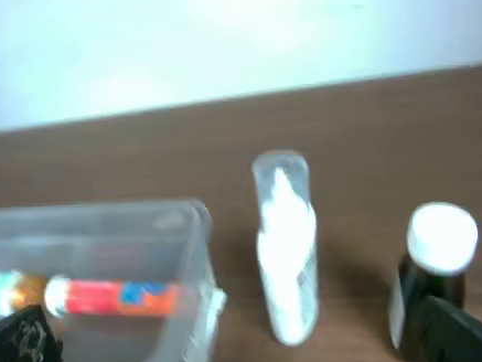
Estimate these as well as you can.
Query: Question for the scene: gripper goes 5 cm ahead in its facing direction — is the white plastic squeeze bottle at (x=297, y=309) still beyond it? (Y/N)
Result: Y
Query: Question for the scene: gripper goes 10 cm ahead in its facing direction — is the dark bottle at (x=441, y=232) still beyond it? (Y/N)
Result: N
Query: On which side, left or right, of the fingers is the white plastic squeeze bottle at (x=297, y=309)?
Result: right
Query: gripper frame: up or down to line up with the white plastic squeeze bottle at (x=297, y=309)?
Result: down
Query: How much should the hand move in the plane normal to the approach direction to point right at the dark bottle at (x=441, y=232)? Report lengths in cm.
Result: right: 11.1; down: 2.1
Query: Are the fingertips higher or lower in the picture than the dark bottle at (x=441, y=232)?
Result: lower
